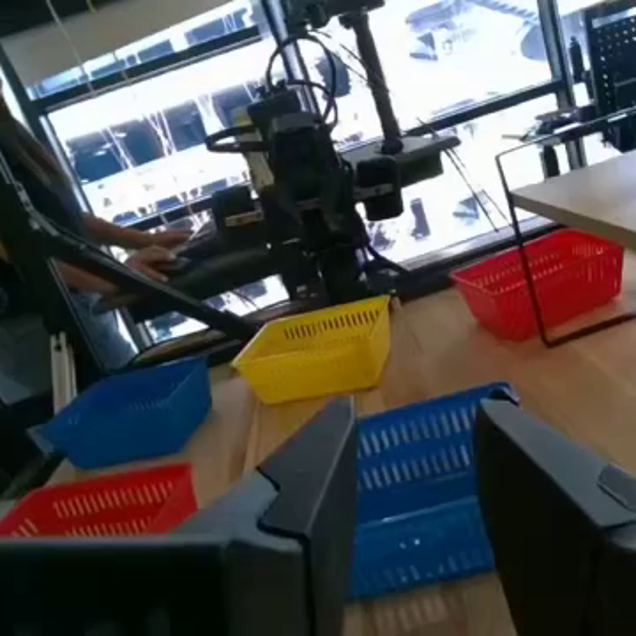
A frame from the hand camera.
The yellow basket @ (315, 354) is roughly sixteen centimetres across.
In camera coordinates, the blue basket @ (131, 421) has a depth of fifty-six centimetres.
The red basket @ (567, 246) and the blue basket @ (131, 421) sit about forty-eight centimetres from each other.
